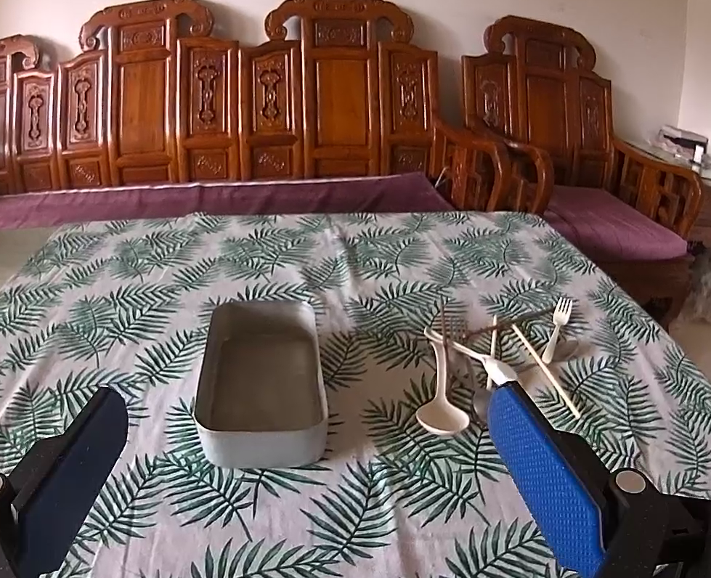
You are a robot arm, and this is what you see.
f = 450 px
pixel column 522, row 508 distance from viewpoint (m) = 0.358
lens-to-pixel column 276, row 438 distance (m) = 0.367
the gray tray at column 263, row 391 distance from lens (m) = 0.477
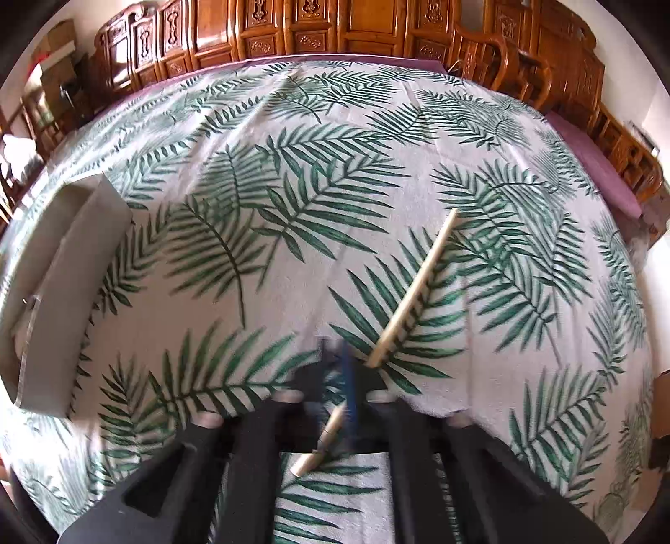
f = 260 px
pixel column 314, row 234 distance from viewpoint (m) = 0.161
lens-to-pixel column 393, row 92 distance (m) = 0.273
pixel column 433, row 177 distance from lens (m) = 0.188
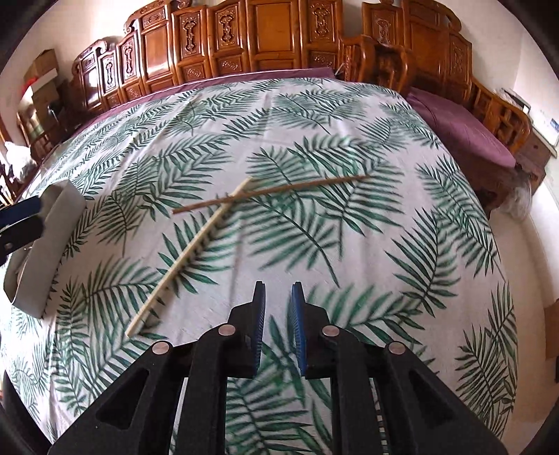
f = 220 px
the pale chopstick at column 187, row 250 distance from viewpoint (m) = 0.173
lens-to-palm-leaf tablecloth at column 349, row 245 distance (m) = 0.171
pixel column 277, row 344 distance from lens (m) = 0.133
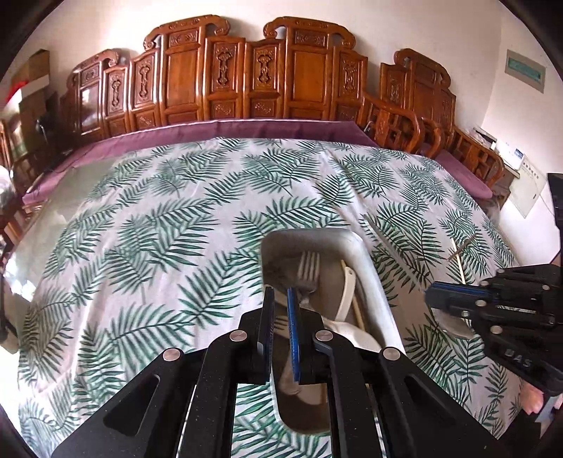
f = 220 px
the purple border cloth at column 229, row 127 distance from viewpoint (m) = 0.908
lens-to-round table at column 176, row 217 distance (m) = 0.326
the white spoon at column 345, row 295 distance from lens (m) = 0.225
